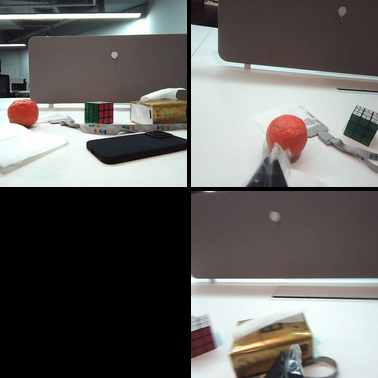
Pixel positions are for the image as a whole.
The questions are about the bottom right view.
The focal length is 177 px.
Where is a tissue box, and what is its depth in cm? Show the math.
Position in the image: (272, 343)
Opposite edges: (229, 353), (311, 332)
Apparent size = √((311 - 229)² + (353 - 332)²) = 85 px
Real size ≈ 13.3 cm
Depth = focal length · real size / apparent size = 177 · 13.3 / 85 = 27.7 cm
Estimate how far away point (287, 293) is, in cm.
61.7
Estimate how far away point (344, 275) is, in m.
0.65
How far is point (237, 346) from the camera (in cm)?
28.5
